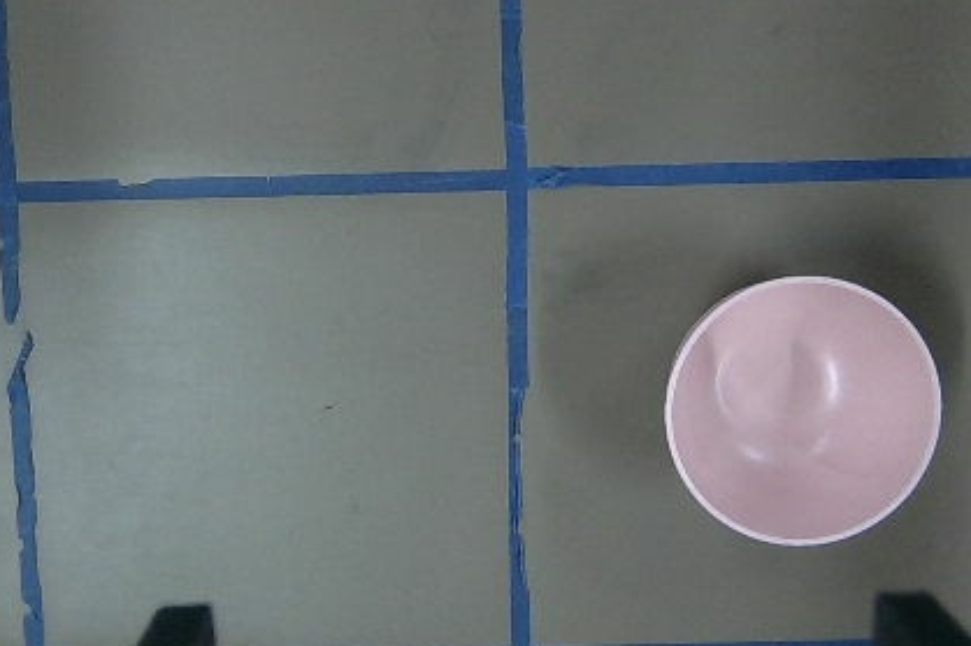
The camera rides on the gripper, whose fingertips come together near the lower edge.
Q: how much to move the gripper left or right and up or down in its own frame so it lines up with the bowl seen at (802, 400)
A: 15.2 centimeters to the right / 6.0 centimeters down
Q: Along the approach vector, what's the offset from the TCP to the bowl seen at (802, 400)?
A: 36.2 centimeters
